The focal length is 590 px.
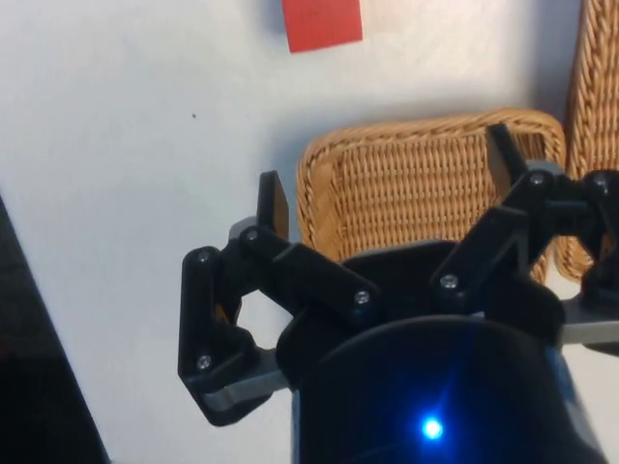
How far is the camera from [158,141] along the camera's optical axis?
470 millimetres

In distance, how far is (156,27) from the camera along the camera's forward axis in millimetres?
421

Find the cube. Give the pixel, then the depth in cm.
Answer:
(324, 23), 37.9 cm

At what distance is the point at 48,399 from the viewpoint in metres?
1.621

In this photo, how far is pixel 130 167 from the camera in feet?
1.578

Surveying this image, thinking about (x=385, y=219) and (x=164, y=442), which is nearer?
(x=385, y=219)

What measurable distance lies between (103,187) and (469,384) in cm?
43.8

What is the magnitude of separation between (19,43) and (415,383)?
1.378ft

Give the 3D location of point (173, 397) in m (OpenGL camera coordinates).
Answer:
(-0.148, -0.167, -0.635)

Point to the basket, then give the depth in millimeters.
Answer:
(426,207), 509 millimeters

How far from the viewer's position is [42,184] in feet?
1.589

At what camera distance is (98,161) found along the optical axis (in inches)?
18.76

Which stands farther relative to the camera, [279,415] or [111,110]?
[279,415]

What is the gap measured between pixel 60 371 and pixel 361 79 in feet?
4.814

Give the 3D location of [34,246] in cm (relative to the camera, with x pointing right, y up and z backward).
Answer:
(-24.2, -0.3, -51.8)

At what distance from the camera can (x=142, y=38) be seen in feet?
1.393

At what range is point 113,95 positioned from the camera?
17.59 inches

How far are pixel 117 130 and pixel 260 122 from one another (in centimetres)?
11.2

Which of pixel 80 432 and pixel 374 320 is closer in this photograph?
pixel 374 320
